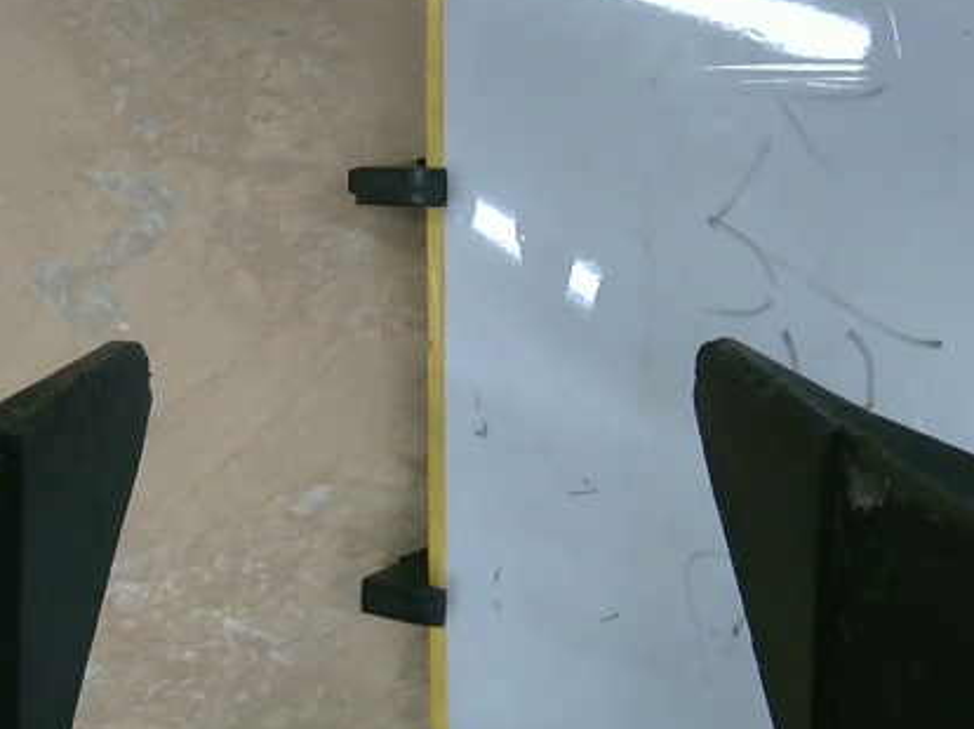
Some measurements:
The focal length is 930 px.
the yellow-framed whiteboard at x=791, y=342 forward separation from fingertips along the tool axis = 8 cm.
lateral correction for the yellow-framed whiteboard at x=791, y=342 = Right 12 cm.
